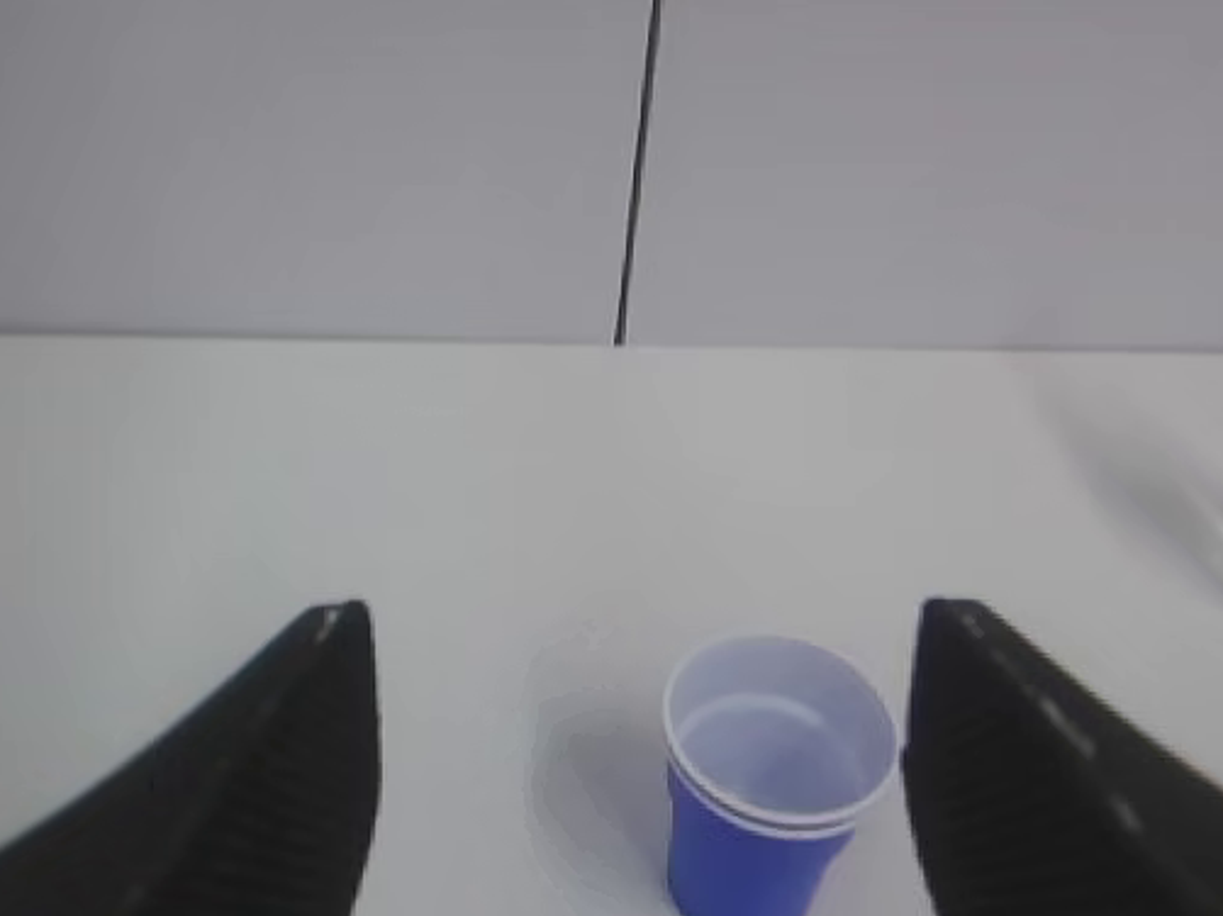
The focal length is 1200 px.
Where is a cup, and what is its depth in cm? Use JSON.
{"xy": [771, 822], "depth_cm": 33.7}
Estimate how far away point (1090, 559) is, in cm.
56.2
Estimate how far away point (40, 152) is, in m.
0.59
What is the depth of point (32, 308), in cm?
64.9
